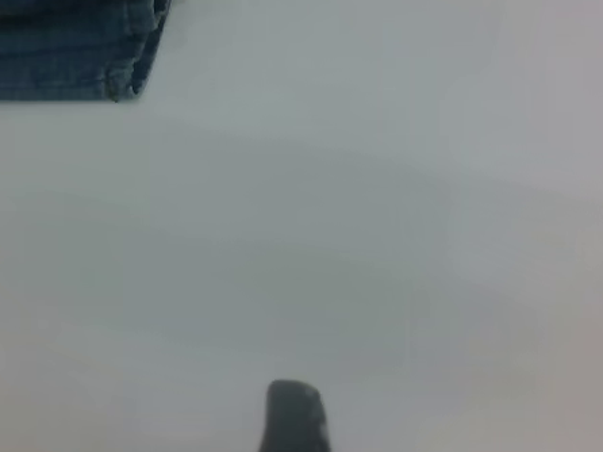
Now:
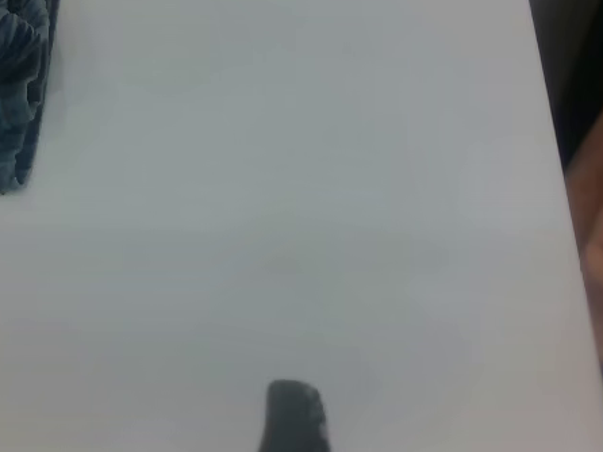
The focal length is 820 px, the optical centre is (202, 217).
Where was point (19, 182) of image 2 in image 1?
[134, 91]
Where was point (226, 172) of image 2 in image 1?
[345, 112]
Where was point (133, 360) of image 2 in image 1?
[227, 288]
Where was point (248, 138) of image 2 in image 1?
[372, 80]
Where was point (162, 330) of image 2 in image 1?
[260, 264]
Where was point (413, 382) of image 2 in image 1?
[510, 357]
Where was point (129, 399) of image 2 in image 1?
[218, 326]
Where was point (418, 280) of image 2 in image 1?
[531, 255]
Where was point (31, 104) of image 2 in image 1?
[156, 13]
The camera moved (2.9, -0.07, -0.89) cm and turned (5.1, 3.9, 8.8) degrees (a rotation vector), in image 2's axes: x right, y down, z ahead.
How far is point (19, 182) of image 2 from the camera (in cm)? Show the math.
Same point in image 1: (134, 91)
Lens distortion: small
Corrected for the turn = (134, 91) rotated by (-5.1, -3.9, -8.8) degrees = (65, 180)
Shift in x = 65 - 19 = 46 px
Pixels from centre = 65 - 202 = -137 px
Depth = (focal length · move right - pixels from centre · move ahead) / shift = (820 · 2.9 - (-137) · (-0.89)) / 46 = (2378 - 121.93) / 46 = 2256.07 / 46 = 49.0 cm
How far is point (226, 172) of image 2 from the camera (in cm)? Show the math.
Same point in image 1: (345, 112)
Lens distortion: small
Corrected for the turn = (345, 112) rotated by (-5.1, -3.9, -8.8) degrees = (275, 170)
Shift in x = 275 - 226 = 49 px
Pixels from centre = 275 - 202 = 73 px
Depth = (focal length · move right - pixels from centre · move ahead) / shift = (820 · 2.9 - 73 · (-0.89)) / 49 = (2378 - (-64.97)) / 49 = 2442.97 / 49 = 49.9 cm
